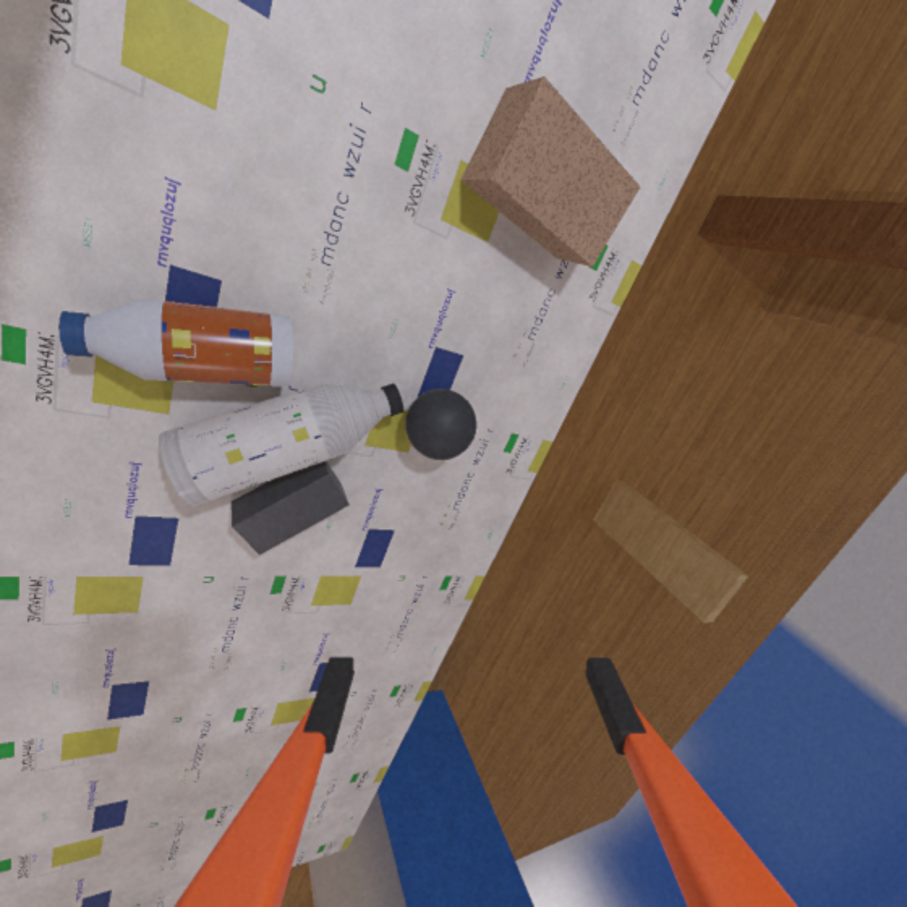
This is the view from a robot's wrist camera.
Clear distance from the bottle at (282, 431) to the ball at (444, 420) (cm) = 0.9
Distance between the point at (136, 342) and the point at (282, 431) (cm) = 11.5
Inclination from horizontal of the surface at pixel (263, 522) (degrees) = 1
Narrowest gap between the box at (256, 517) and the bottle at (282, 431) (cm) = 1.6
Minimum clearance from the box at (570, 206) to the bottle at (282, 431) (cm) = 18.3
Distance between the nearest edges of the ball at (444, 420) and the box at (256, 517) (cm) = 8.6
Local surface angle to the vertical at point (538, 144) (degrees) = 90
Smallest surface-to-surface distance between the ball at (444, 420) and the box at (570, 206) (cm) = 16.6
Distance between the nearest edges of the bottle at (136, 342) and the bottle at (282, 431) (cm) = 0.9
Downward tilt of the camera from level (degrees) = 51
